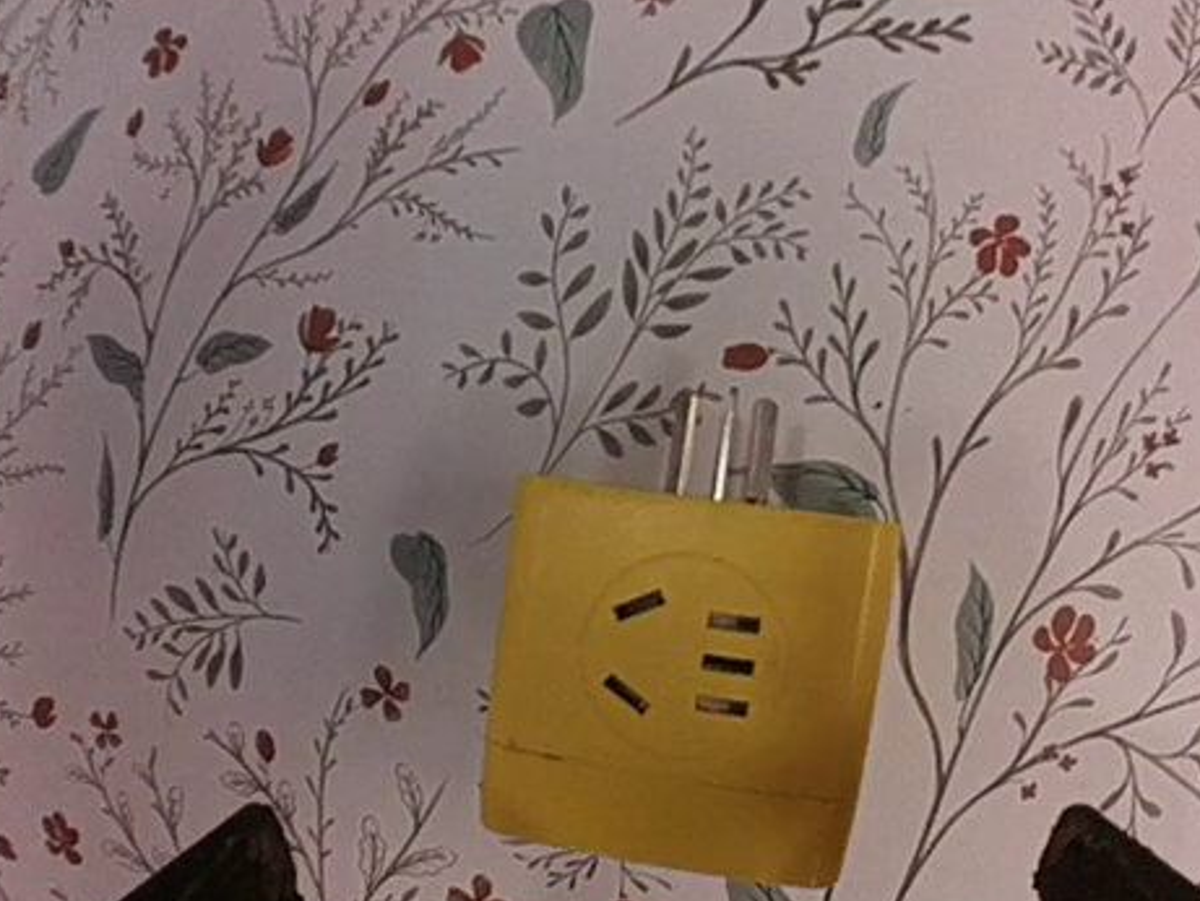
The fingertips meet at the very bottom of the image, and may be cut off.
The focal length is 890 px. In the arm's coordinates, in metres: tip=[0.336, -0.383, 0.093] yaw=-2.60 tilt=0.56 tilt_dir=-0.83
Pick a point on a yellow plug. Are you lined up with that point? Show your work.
Yellow plug: pixel (691, 644)
Spot straight below the gripper: (693, 794)
Offset right in the image ≈ 0.000 m
Offset up in the image ≈ 0.023 m
Image right, in the arm's axes = (cos(yaw), sin(yaw)) = (cos(-2.60), sin(-2.60)) = (-0.857, -0.516)
Image up, in the arm's axes = (-sin(yaw), cos(yaw)) = (0.516, -0.857)
Move = offset right × image right + offset up × image up = 0.000 × (-0.857, -0.516) + 0.023 × (0.516, -0.857) = (0.012, -0.020) m
New position = tip + move = (0.336, -0.383) + (0.012, -0.020) = (0.348, -0.403) m
Length of the move = √(0.012² + (-0.020)²) = 0.023 m
Lined up (within 0.02 m)? 0.023 ≥ 0.02, so no
